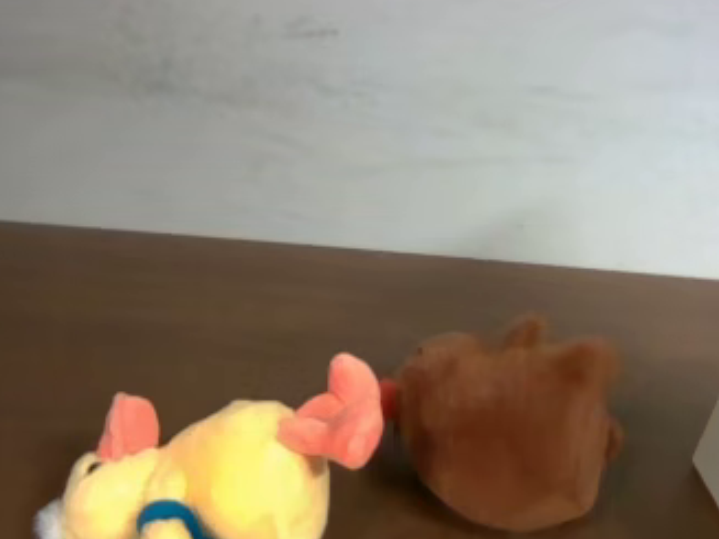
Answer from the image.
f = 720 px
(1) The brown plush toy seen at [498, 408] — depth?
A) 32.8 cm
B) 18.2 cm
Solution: A)
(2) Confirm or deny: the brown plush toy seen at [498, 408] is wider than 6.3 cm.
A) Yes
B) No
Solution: A)
